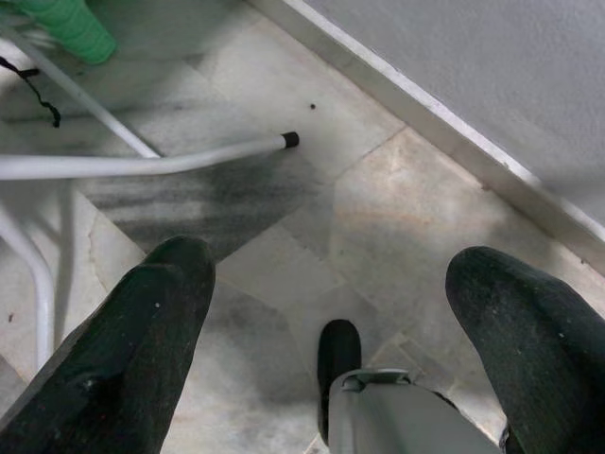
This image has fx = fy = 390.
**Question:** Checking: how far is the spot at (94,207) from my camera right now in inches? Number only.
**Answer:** 28.6

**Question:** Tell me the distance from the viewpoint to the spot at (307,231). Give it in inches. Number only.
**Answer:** 27.2

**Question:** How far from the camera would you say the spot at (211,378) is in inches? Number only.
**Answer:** 25.5

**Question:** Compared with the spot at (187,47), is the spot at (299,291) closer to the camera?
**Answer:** yes

